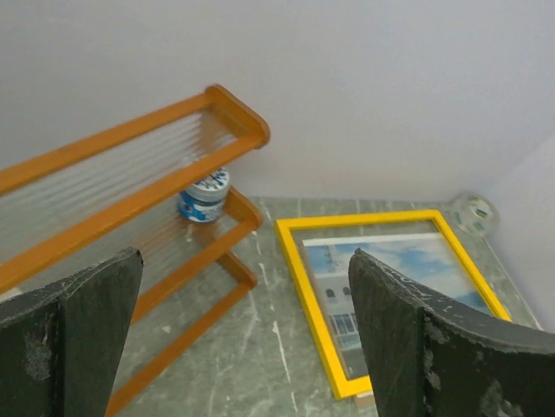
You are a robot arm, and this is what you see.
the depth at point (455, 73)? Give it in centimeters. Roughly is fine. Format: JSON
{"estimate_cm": 67}
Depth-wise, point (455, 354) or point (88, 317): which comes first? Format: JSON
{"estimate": "point (455, 354)"}
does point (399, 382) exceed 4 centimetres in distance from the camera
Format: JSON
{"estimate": true}
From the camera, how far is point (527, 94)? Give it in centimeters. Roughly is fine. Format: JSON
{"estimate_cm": 75}
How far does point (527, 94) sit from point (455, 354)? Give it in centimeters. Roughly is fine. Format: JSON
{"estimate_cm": 86}
